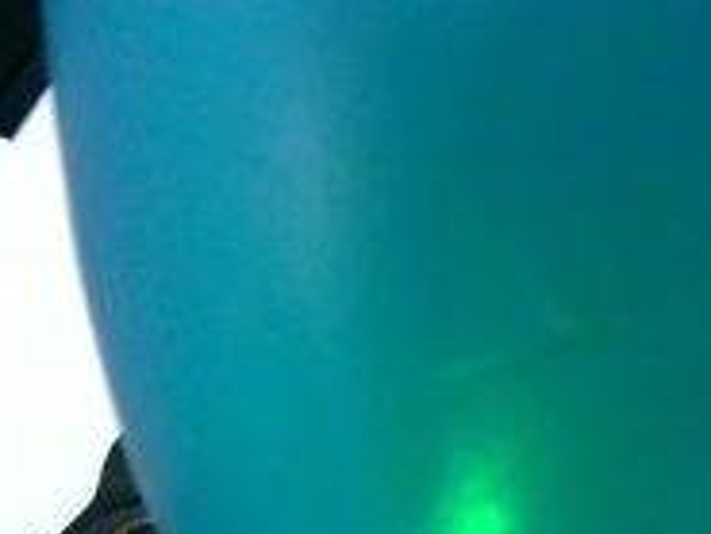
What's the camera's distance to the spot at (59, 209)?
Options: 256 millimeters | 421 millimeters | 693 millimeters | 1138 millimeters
256 millimeters
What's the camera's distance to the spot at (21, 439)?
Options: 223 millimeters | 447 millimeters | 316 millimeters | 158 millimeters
223 millimeters
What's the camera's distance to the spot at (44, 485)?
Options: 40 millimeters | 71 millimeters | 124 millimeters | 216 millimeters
216 millimeters
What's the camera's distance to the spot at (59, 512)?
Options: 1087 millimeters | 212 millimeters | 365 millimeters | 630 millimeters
212 millimeters
